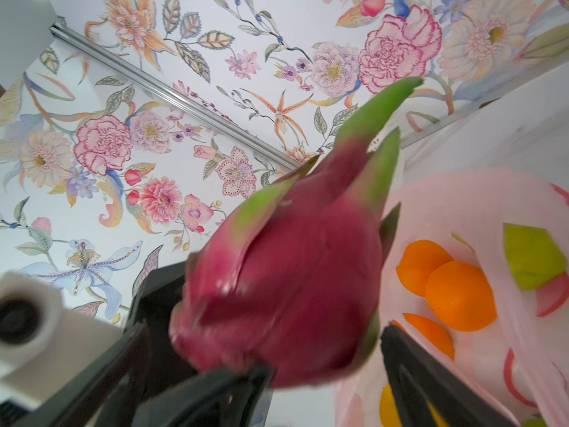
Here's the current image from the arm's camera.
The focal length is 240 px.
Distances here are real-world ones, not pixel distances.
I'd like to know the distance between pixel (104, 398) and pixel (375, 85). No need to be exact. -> About 60 centimetres, straight-line.
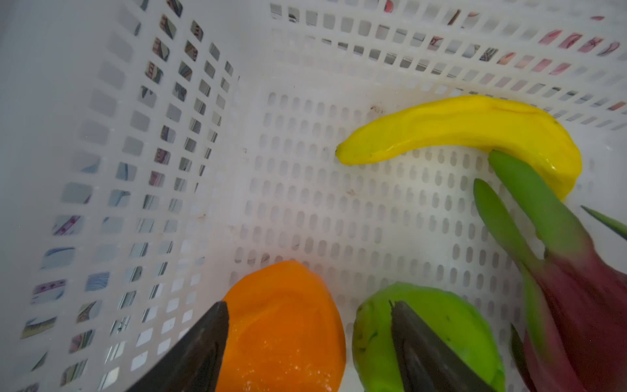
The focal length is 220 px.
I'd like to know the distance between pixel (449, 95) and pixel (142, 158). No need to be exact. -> About 19 centimetres, straight-line.
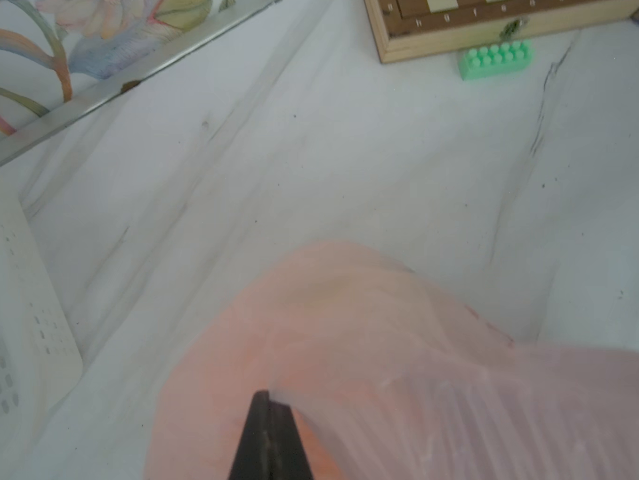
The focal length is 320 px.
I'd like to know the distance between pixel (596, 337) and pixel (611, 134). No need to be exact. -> About 17 centimetres, straight-line.
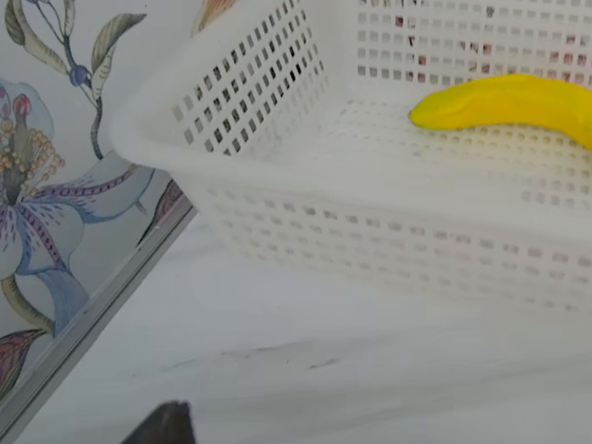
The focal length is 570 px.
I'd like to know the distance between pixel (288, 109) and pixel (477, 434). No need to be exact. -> About 24 centimetres, straight-line.
